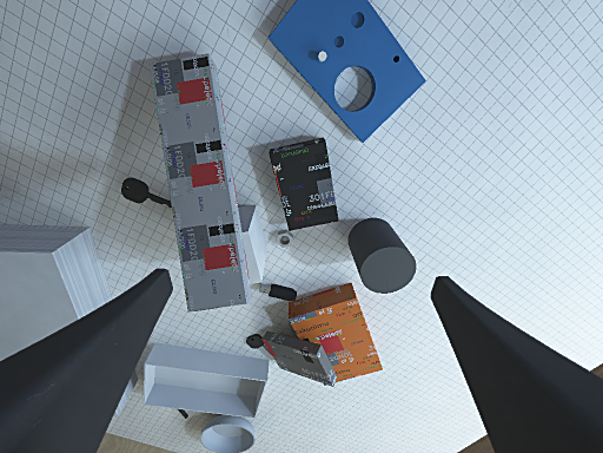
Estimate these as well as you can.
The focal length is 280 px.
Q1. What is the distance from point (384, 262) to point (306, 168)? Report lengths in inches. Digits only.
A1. 4.2

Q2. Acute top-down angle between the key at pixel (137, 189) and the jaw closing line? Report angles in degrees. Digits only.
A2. 25

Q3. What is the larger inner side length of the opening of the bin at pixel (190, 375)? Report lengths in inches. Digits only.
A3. 5.8

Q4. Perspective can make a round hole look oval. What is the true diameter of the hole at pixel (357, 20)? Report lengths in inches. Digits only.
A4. 0.4

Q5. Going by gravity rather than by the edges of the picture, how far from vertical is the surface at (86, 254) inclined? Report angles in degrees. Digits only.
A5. 0

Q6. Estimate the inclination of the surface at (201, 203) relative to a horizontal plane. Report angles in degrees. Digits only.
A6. 26

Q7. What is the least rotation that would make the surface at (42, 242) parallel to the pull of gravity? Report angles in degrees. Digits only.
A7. 0

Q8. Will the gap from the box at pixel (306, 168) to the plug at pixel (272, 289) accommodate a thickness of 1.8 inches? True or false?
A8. True.

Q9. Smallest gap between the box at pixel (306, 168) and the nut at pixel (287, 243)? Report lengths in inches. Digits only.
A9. 0.3

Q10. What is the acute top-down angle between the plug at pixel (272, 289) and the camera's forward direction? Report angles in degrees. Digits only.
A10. 68

